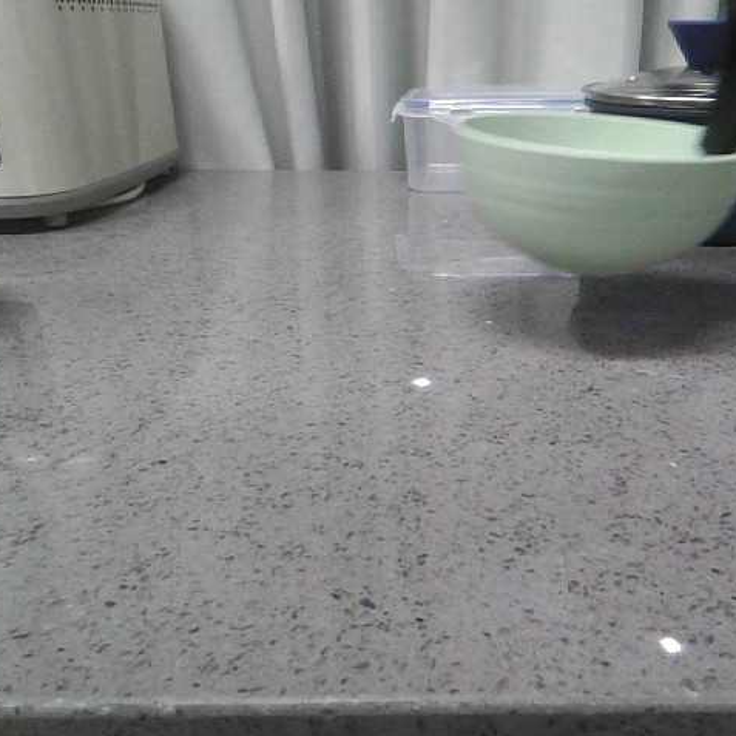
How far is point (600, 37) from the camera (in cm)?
71.2
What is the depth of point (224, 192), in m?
0.754
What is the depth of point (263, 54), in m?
0.780
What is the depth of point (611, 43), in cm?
71.1
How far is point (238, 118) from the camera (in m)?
0.729
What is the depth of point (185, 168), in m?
0.748
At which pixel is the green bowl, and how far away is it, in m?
(621, 195), 0.284 m
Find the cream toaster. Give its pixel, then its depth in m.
(77, 113), 0.519 m
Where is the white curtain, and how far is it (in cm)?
(263, 85), 78.8 cm
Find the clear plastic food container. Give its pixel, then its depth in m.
(426, 114), 0.616 m
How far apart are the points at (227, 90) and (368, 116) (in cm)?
13.3
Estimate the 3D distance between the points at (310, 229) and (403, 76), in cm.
18.3
